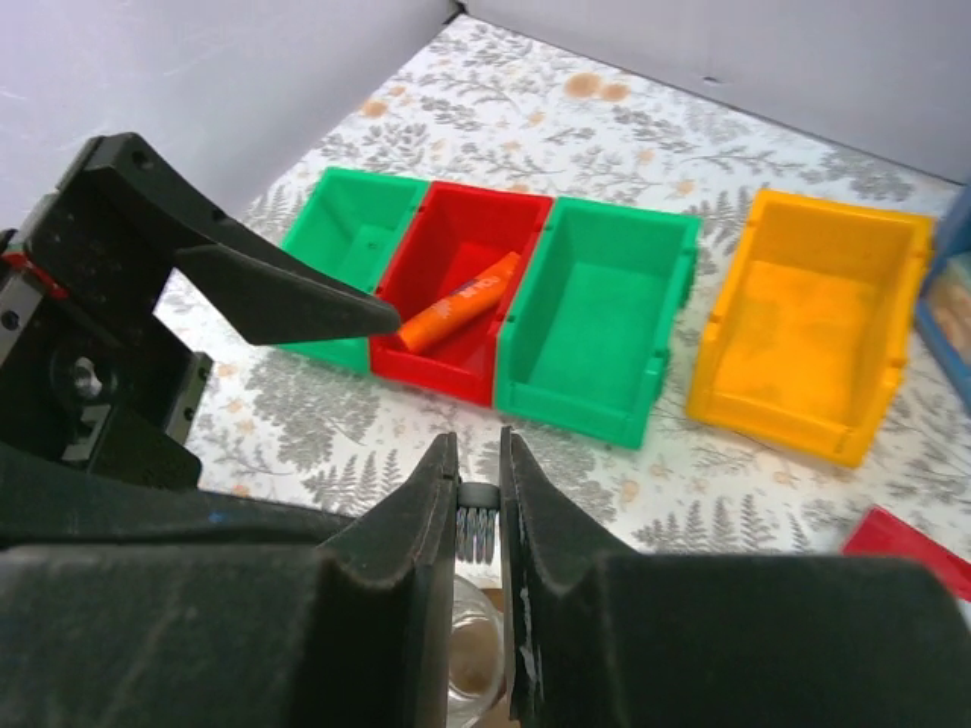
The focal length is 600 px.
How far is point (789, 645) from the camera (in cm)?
3.1
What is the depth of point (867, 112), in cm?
53.4
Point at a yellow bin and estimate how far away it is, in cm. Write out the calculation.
Pixel: (804, 342)
Edges: (782, 443), (837, 203)
Apparent span = √((837 - 782)² + (443 - 203)²) = 246 px
Real span ≈ 18.1 cm
Depth = focal length · real span / apparent span = 600 · 18.1 / 246 = 44.1 cm
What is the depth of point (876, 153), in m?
0.547
